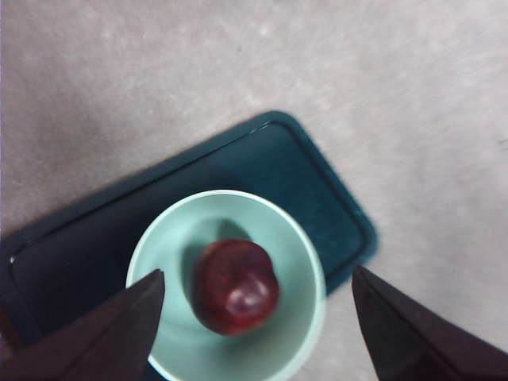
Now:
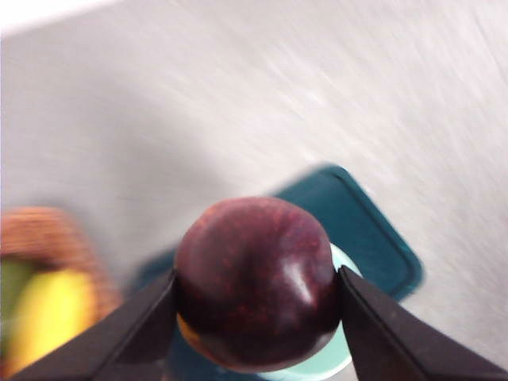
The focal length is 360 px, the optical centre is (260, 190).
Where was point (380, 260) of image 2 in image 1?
[331, 226]
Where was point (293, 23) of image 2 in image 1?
out of view
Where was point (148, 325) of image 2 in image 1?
on the gripper
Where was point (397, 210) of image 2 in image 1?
[351, 169]
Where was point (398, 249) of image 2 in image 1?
[351, 213]
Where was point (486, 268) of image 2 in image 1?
[441, 235]
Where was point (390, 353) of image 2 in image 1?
on the gripper
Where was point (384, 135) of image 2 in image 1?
[339, 81]
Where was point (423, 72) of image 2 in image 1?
[382, 14]
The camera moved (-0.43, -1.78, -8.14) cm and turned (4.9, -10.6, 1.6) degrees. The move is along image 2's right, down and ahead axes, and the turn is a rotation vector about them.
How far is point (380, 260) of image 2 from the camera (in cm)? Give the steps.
In image 1: (331, 226)
Lens distortion: small
With the camera's turn undone = (331, 226) rotated by (-4.9, 10.6, -1.6) degrees = (407, 257)
Shift in x = 407 − 380 = 27 px
Pixels from centre = 407 − 260 = 147 px
Depth = (focal length × move right − pixels from centre × move ahead) ÷ shift = (360 × (-0.43) − 147 × (-8.14)) ÷ 27 = (-154.8 − (-1196.58)) ÷ 27 = 1041.78 ÷ 27 = 38.6 cm
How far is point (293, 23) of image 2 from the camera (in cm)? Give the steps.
In image 1: out of view, so can't triangulate
Depth by eye ≈ 51.0 cm
